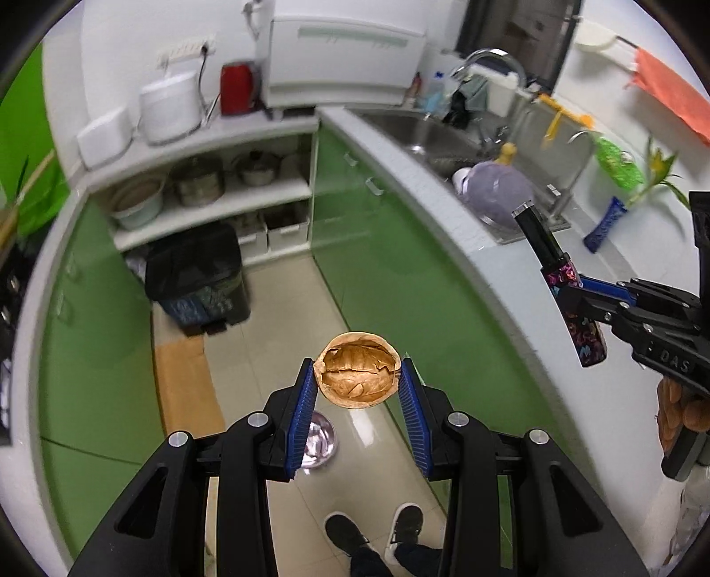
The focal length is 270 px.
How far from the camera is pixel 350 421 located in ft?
3.324

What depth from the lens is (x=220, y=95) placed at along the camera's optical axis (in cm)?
75.5

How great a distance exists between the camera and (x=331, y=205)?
0.962 meters

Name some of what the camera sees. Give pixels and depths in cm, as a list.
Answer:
- black trash bin (195, 275): 86.4 cm

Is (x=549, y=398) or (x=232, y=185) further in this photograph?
(x=232, y=185)

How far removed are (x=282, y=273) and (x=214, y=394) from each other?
0.705 metres

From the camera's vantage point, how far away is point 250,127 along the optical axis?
75.9 centimetres

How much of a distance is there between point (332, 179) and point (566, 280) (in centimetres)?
87.8

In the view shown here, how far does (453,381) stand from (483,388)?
0.104 m

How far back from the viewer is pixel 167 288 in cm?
81.4

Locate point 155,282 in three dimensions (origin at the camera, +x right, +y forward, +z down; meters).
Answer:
(-0.755, 0.815, -0.069)

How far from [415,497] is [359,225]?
1.025m

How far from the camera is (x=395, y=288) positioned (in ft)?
2.331

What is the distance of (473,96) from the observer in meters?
0.682

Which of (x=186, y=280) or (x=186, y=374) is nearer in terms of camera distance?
(x=186, y=280)

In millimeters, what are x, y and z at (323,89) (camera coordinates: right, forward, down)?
(-118, 735, -736)

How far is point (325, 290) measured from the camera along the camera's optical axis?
1366 millimetres

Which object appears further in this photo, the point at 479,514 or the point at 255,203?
the point at 255,203
